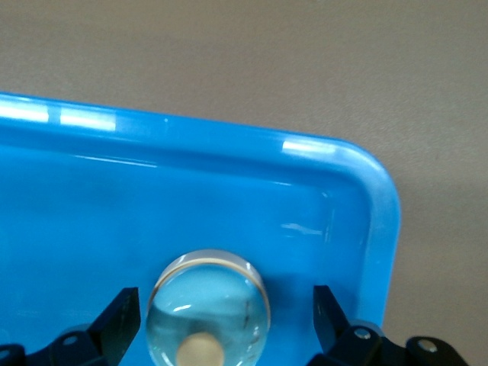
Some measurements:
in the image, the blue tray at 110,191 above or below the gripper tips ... above
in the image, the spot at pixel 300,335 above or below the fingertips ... below
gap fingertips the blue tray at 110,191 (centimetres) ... 8.3
